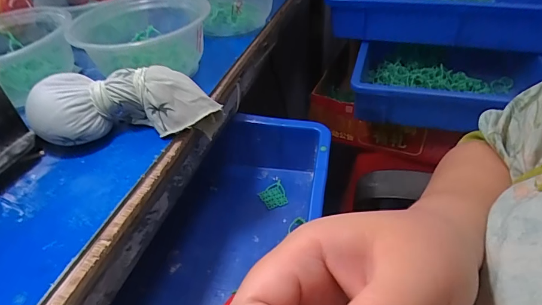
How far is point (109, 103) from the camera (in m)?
0.273
